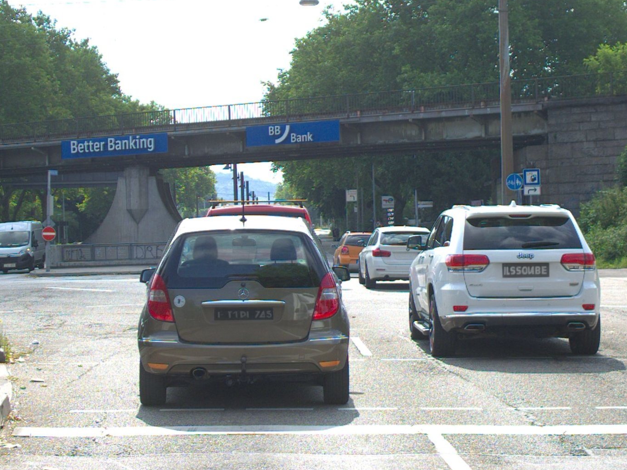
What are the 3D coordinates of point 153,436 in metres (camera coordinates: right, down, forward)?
(-1.08, 1.36, 10.66)

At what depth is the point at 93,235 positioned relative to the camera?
76.5 metres

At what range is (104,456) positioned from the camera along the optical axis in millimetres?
9702

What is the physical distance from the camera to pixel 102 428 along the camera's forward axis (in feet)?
37.1

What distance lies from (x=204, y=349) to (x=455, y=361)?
4.34m

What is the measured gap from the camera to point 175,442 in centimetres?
1032

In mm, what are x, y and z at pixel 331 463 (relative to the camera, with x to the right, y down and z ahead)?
(108, 1376, 9529)

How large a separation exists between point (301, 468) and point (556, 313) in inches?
347

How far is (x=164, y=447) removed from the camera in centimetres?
1013

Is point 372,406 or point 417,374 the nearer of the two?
point 372,406

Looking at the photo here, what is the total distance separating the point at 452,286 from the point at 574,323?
1612mm

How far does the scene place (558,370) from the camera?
607 inches

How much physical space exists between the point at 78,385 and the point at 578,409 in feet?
15.0

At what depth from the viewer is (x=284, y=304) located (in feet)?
42.5

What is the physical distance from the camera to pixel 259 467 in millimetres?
9222

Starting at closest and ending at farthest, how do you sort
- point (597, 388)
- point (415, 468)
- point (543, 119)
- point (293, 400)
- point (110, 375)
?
1. point (415, 468)
2. point (293, 400)
3. point (597, 388)
4. point (110, 375)
5. point (543, 119)

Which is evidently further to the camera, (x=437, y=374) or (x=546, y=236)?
(x=546, y=236)

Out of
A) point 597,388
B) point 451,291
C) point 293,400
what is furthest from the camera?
point 451,291

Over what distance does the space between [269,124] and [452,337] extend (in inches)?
2097

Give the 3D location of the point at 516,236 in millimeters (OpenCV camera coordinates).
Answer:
(2303, 18, 17895)

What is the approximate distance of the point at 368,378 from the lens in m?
14.6

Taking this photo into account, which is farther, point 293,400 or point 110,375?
point 110,375

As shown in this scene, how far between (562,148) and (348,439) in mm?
53827
